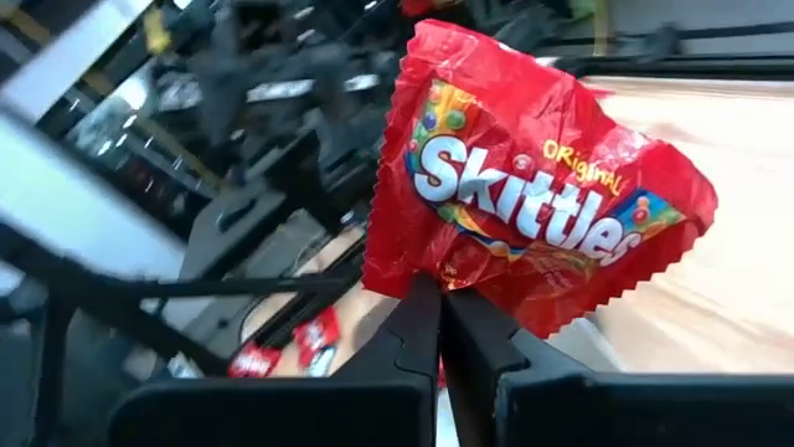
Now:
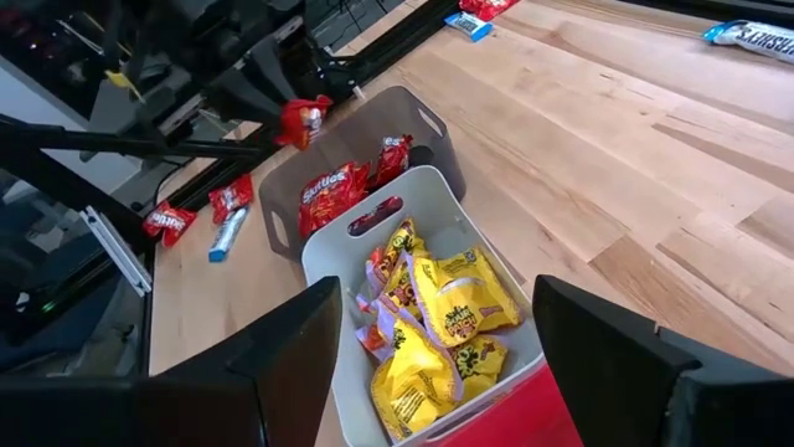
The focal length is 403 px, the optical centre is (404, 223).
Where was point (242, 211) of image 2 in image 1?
[330, 352]
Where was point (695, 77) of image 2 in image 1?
out of view
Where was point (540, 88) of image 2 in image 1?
hidden
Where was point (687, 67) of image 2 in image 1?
out of view
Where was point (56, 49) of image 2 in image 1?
[164, 188]
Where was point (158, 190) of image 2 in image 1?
[243, 323]
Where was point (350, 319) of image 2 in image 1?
out of view
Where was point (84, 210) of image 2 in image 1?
[175, 357]
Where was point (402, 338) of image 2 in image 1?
out of view
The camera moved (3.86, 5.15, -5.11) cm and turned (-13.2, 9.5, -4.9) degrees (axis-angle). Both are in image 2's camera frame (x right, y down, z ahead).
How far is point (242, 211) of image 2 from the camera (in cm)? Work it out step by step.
In image 1: (330, 352)
Lens distortion: small
Without the rotation = (330, 352) rotated by (13.2, -9.5, 4.9) degrees = (256, 249)
Parallax in y = 249 - 211 = 38 px
Pixels from centre = 249 - 223 = 26 px
Depth = (focal length × move down - pixels from centre × move ahead) / parallax = (403 × 5.15 - 26 × (-5.11)) / 38 = (2075.45 - (-132.86)) / 38 = 2208.31 / 38 = 58.1 cm
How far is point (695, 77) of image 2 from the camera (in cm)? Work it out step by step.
In image 1: out of view, so can't triangulate
Estimated depth ≈ 37.2 cm
